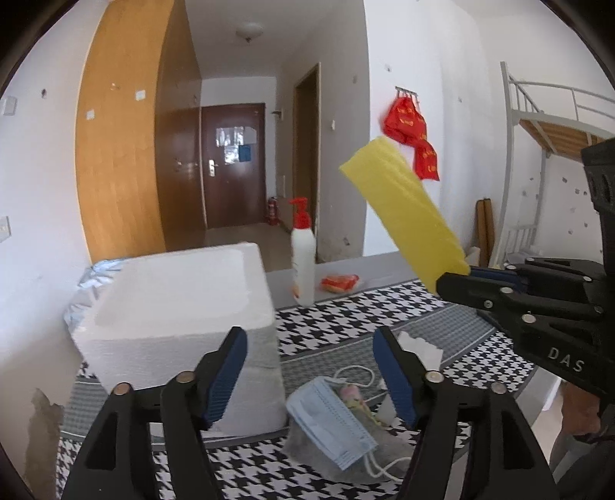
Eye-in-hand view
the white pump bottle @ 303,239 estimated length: 200 mm
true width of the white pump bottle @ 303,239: 40 mm
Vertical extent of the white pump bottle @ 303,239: 163 mm
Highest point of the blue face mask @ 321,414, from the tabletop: 83 mm
